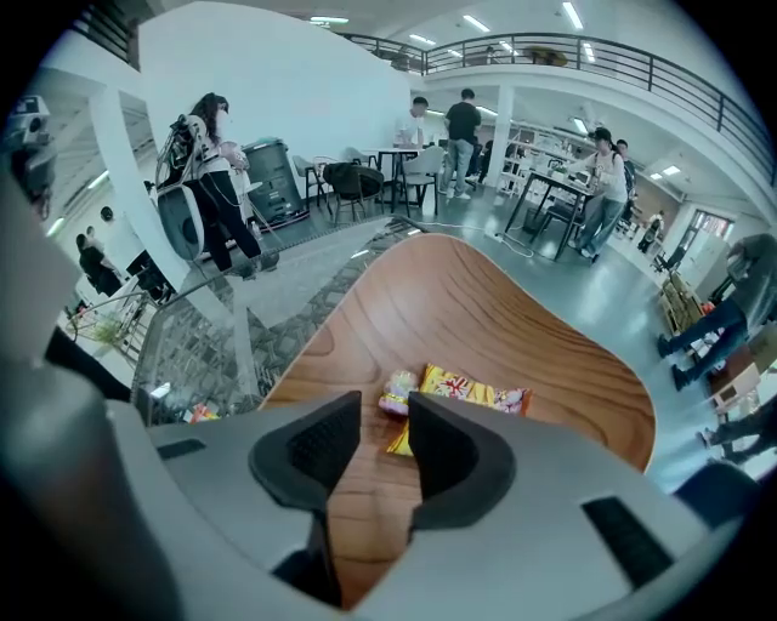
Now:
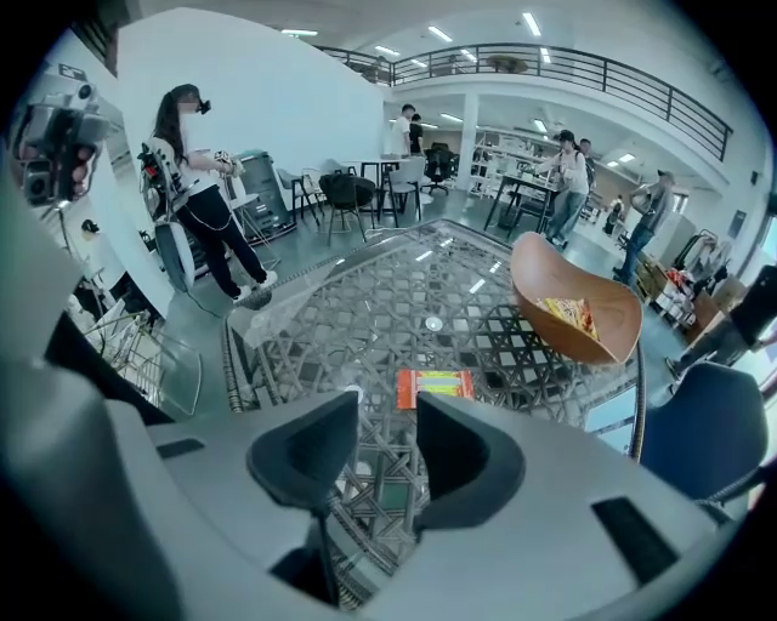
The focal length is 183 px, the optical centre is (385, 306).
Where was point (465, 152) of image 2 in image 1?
[497, 147]
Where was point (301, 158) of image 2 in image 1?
[321, 145]
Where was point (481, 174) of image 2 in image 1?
[513, 171]
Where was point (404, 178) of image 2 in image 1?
[422, 170]
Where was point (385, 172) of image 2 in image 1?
[400, 162]
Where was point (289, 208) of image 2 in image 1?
[303, 195]
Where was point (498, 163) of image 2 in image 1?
[532, 161]
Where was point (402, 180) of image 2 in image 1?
[420, 171]
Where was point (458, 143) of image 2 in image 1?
[490, 138]
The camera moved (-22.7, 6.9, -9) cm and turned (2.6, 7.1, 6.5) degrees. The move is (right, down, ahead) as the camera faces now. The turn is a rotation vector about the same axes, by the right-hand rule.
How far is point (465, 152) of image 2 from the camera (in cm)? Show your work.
Match in image 1: (497, 147)
Lens distortion: too large to triangulate
Depth by eye ~ 332.4 cm
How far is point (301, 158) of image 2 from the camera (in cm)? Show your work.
Match in image 1: (321, 145)
Lens distortion: too large to triangulate
Depth by eye ~ 212.6 cm
